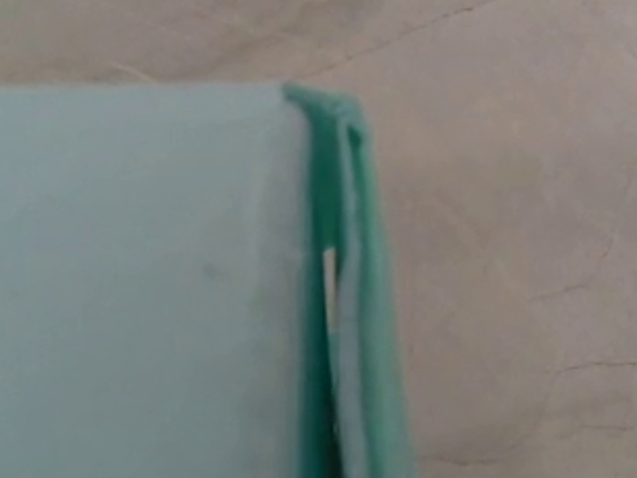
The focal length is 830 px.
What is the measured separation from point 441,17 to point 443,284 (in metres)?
0.066

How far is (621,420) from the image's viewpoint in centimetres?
16.4

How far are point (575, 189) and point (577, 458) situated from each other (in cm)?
5.7

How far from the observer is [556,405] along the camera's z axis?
0.167m

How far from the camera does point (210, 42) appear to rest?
20.7 centimetres

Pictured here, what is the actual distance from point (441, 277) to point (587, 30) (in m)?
0.068

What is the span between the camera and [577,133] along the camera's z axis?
18.3 cm

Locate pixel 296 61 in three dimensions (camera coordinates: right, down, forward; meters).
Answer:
(-0.005, -0.043, 0.201)

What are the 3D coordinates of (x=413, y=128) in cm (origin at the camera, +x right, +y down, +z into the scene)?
(2.2, -2.5, 19.0)

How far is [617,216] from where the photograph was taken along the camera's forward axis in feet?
0.579

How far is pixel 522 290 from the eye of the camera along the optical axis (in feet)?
0.575

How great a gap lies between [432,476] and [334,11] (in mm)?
112

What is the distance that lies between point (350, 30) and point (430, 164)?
4.0 cm

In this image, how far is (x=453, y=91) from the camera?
0.628ft

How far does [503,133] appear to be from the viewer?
186mm

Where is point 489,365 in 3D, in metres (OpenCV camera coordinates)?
(0.036, 0.027, 0.172)

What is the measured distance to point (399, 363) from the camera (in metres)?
0.171
